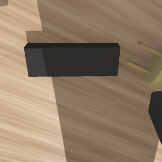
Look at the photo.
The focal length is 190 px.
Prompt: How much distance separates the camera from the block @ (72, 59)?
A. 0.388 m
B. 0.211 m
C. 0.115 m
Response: C

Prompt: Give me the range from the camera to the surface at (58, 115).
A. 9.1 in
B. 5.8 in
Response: B

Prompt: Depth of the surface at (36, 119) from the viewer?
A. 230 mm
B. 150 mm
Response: B

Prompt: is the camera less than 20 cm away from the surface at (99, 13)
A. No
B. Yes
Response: B

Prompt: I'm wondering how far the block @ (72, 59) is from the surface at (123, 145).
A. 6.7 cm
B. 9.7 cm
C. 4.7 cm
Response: B

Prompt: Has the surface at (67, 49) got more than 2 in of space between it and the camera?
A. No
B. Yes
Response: B

